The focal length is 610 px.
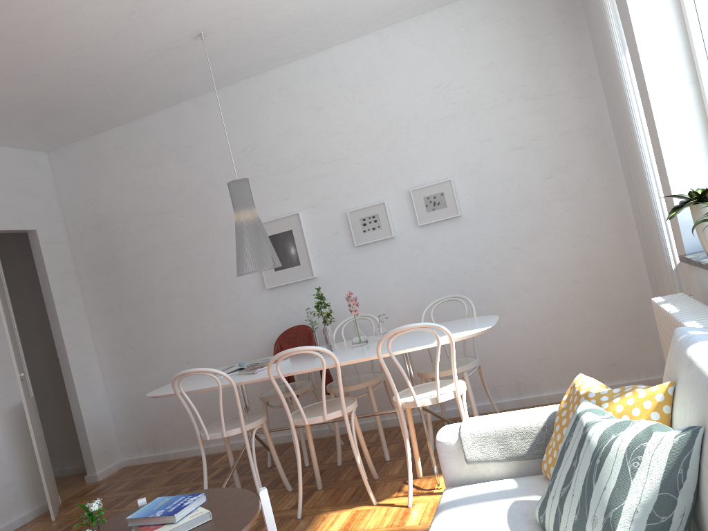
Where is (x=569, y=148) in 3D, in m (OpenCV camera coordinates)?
(1.46, -0.87, 4.17)

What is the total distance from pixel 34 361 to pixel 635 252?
17.2 feet

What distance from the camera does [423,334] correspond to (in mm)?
3612

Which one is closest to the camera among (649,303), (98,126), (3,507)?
(649,303)

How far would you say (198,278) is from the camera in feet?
16.8

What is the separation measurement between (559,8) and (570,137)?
0.86 m

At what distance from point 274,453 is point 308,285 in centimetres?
149

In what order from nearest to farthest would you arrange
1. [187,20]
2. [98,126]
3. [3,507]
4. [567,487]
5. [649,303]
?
[567,487] < [187,20] < [649,303] < [3,507] < [98,126]

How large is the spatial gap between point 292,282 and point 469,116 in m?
1.82

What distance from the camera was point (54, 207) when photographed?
5446mm

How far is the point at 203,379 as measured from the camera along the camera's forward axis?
3998mm

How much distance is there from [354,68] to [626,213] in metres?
2.19

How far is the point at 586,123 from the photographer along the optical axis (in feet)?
13.5

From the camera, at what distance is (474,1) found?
4.27m

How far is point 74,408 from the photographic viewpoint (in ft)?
17.2

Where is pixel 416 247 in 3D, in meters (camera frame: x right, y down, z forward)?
(0.46, -0.22, 4.55)

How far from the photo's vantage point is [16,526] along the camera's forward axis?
441 cm

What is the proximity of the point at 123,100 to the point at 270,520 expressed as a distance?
3.86 meters

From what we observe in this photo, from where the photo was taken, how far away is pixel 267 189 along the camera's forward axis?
4.87m

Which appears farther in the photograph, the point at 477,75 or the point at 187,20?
the point at 477,75

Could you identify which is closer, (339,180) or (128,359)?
(339,180)

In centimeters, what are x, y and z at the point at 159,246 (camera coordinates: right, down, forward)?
(-166, -25, 523)
